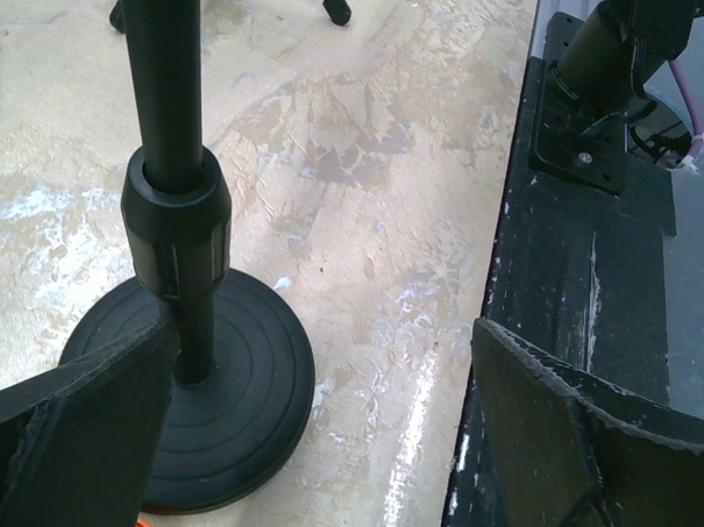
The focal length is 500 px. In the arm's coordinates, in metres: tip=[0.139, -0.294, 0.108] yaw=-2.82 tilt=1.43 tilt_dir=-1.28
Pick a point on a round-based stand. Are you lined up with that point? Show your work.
Round-based stand: at (239, 415)
Spot straight below the gripper: (291, 411)
Gap right in the picture ~ -0.022 m
Gap up in the picture ~ -0.004 m
Picture right, in the arm's axes = (cos(yaw), sin(yaw)) = (cos(-2.82), sin(-2.82)) = (-0.949, -0.316)
Picture up, in the arm's axes = (-sin(yaw), cos(yaw)) = (0.316, -0.949)
Move = gap right * picture right + gap up * picture up = -0.022 * (-0.949, -0.316) + (-0.004) * (0.316, -0.949) = (0.020, 0.011) m
Target = tip + move = (0.139, -0.294) + (0.020, 0.011) = (0.159, -0.283) m
Distance to move = sqrt(0.020**2 + 0.011**2) = 0.023 m
Lined up (within 0.02 m)? 0.023 >= 0.02, so no
